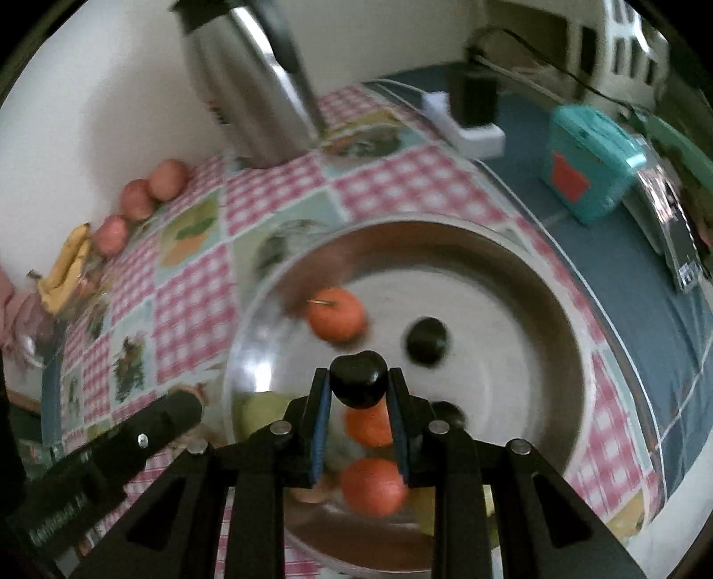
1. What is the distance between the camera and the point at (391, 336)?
0.182 m
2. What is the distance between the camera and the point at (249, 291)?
0.227 m
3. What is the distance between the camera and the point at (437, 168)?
0.230 m
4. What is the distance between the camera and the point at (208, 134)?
0.343 m
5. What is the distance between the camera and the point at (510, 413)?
0.141 m
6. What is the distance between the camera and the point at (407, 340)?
0.159 m
